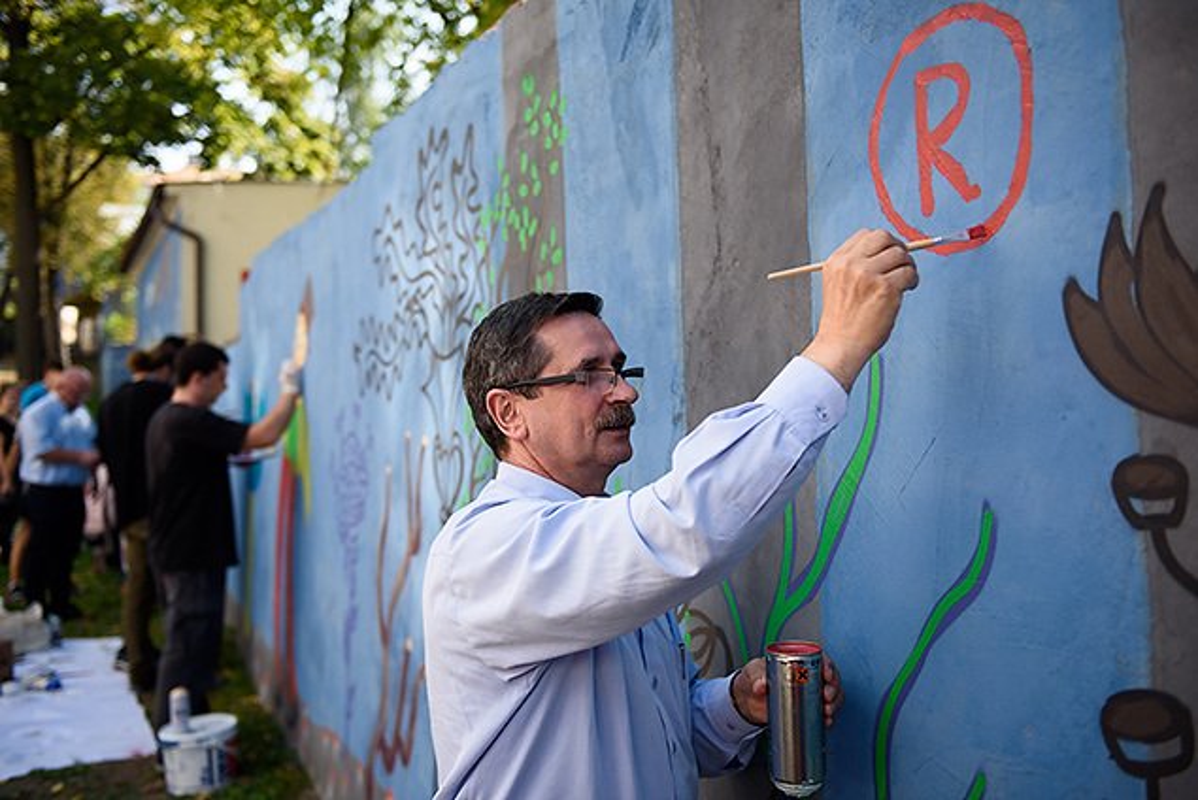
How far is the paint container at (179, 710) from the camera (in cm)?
543.8
